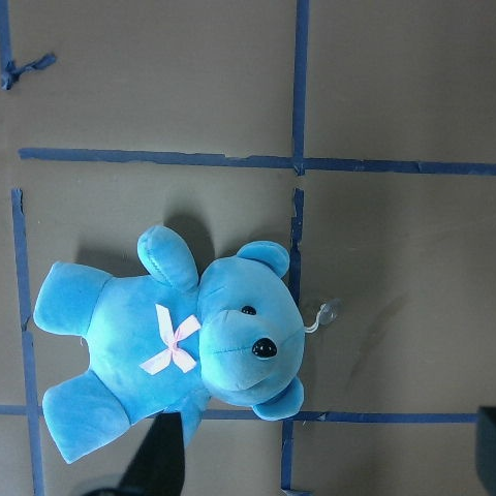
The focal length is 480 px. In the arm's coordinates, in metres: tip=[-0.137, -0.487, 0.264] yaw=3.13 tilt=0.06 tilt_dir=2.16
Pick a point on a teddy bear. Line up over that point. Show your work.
Teddy bear: at (173, 342)
Going straight down, the gripper lands at: (294, 264)
Error right in the picture ~ -0.099 m
Error up in the picture ~ -0.048 m
Picture right, in the arm's axes = (cos(yaw), sin(yaw)) = (cos(3.13), sin(3.13)) = (-1.000, 0.012)
Picture up, in the arm's axes = (-sin(yaw), cos(yaw)) = (-0.012, -1.000)
Move = error right * picture right + error up * picture up = -0.099 * (-1.000, 0.012) + (-0.048) * (-0.012, -1.000) = (0.100, 0.047) m
Target = tip + move = (-0.137, -0.487) + (0.100, 0.047) = (-0.037, -0.440) m
Length of the move = sqrt(0.100**2 + 0.047**2) = 0.110 m
Lined up to begin with (within 0.02 m)? 0.110 >= 0.02, so no
